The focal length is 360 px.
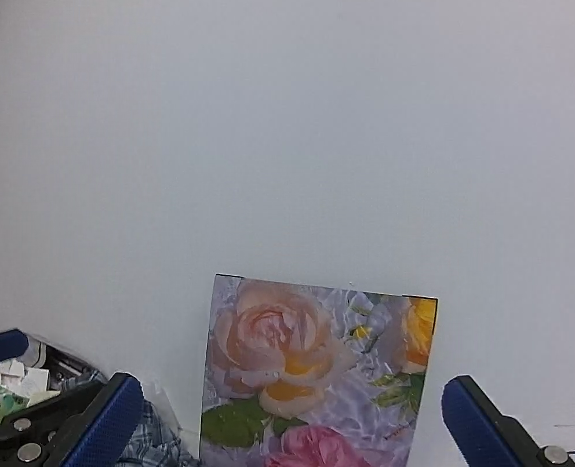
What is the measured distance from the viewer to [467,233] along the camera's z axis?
0.401m

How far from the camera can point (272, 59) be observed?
1.554 ft

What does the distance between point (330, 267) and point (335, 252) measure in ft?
0.067

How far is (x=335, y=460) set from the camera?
1.260ft

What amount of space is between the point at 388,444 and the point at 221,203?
0.393m

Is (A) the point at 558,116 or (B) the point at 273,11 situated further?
(B) the point at 273,11

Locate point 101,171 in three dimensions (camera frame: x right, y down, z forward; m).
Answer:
(-0.335, -0.120, 0.577)

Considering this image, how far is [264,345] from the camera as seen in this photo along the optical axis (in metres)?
0.449

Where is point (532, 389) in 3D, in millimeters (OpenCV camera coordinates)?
(340, 204, 370)

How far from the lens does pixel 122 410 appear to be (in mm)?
87

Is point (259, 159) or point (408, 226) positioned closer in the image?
point (408, 226)

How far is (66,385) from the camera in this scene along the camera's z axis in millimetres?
511

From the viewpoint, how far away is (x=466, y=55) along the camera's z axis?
1.288 ft

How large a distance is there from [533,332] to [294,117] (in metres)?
0.430

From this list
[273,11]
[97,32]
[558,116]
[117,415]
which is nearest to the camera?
[117,415]

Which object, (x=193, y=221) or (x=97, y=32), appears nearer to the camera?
(x=193, y=221)

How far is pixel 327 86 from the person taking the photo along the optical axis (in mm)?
451

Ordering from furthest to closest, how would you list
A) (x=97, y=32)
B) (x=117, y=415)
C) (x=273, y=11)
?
(x=97, y=32) > (x=273, y=11) > (x=117, y=415)

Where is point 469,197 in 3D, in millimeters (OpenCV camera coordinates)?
(224, -49, 400)

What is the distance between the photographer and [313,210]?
46.0cm

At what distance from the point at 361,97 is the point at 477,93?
155 mm

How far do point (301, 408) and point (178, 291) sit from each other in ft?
0.842

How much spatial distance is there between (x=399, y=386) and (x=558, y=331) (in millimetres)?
237
